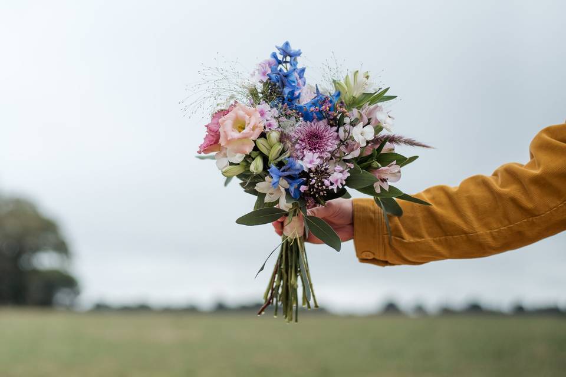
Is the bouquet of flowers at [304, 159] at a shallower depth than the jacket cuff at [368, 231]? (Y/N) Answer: Y.
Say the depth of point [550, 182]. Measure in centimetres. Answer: Maybe 129 cm.
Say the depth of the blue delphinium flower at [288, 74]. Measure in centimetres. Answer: I'd say 121 cm.
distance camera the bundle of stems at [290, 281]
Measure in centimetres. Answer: Roughly 126 cm.
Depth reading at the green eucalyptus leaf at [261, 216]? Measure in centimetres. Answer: I'd say 122 cm.
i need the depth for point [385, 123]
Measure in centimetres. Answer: 118 cm.
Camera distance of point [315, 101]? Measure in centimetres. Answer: 119 cm from the camera.
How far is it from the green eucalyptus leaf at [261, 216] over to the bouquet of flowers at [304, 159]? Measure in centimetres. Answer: That's roughly 12 cm.
